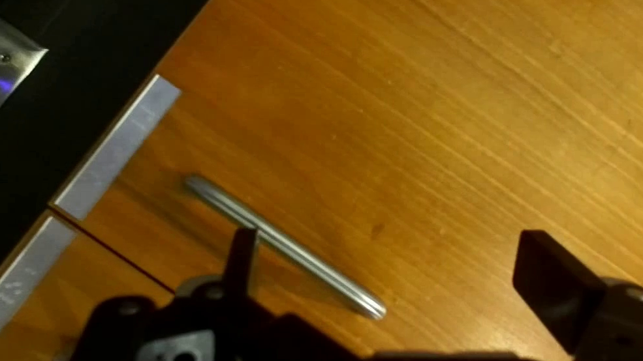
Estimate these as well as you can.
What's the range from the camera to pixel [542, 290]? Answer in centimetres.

14.7 centimetres.

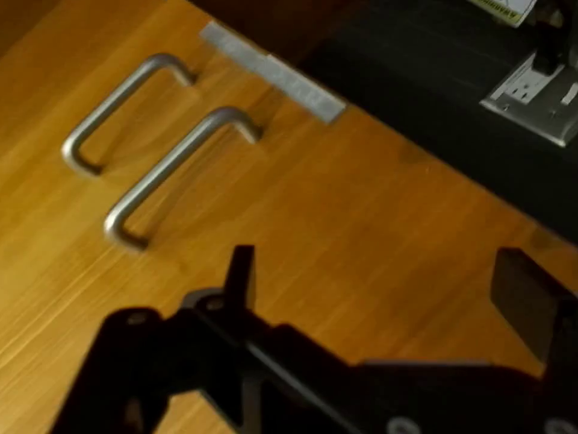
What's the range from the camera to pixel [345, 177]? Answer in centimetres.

23.0 centimetres.

